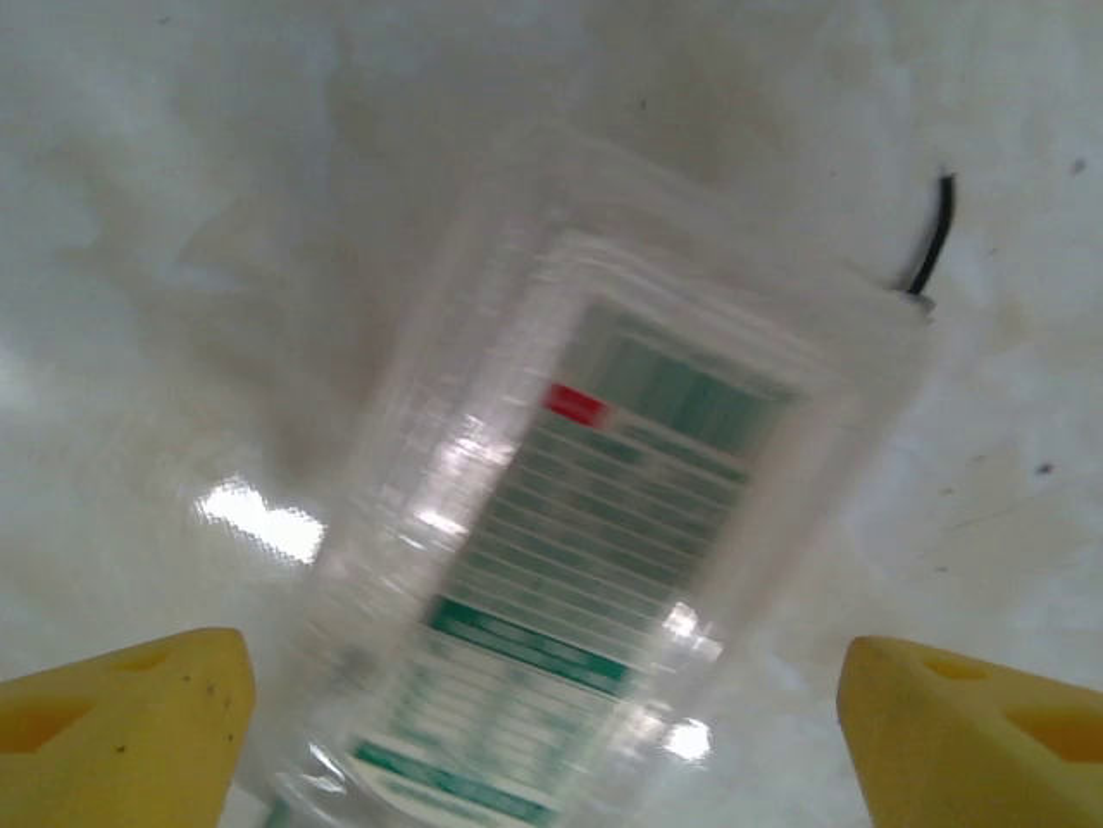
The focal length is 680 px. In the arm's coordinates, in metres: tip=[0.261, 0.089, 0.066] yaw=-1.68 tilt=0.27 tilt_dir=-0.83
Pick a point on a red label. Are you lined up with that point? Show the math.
Red label: at (564, 401)
Spot straight below the gripper: (545, 667)
Gap right in the picture ≈ 0.000 m
Gap up in the picture ≈ 0.040 m
Picture right, in the arm's axes = (cos(yaw), sin(yaw)) = (cos(-1.68), sin(-1.68)) = (-0.109, -0.994)
Picture up, in the arm's axes = (-sin(yaw), cos(yaw)) = (0.994, -0.109)
Move = gap right * picture right + gap up * picture up = 0.000 * (-0.109, -0.994) + 0.040 * (0.994, -0.109) = (0.040, -0.004) m
Goal = tip + move = (0.261, 0.089) + (0.040, -0.004) = (0.301, 0.085) m
Distance to move = sqrt(0.040^2 + (-0.004)^2) = 0.040 m
Lined up (within 0.02 m)? 0.040 >= 0.02, so no
